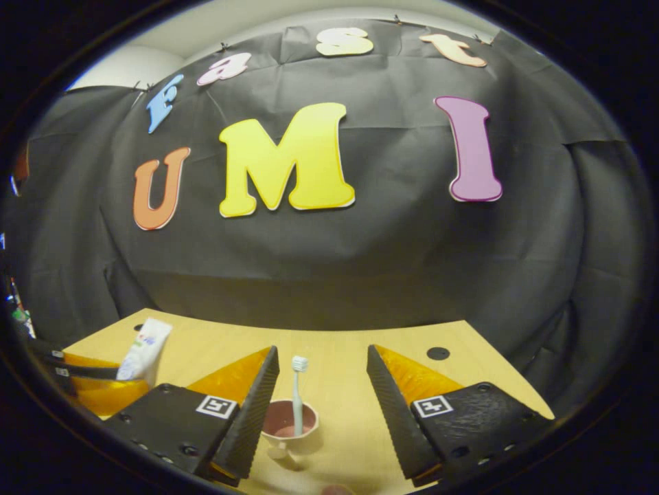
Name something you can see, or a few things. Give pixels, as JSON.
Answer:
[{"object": "toothpaste", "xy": [143, 351]}, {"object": "cup", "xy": [290, 419]}, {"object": "toothbrush", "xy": [297, 391]}]

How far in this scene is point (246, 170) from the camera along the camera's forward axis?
0.501 metres

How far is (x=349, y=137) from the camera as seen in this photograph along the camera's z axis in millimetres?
444

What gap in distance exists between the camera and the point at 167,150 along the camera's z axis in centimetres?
54.4

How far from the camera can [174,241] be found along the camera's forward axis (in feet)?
1.829

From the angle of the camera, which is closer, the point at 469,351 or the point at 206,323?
the point at 469,351

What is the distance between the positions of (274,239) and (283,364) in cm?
32.9

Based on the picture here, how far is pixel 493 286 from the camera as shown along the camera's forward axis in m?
0.463

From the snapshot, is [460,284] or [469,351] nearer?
[469,351]

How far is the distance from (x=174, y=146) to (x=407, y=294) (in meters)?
0.897

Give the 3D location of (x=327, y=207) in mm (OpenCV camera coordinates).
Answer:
(-5, -99, 480)

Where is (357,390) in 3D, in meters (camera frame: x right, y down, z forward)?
(0.054, 0.295, 0.319)

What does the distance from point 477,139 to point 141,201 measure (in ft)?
3.508

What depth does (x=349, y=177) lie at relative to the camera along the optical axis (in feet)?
1.513

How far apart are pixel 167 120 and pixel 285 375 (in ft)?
3.425

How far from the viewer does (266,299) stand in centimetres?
55.2

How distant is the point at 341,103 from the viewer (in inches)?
17.32
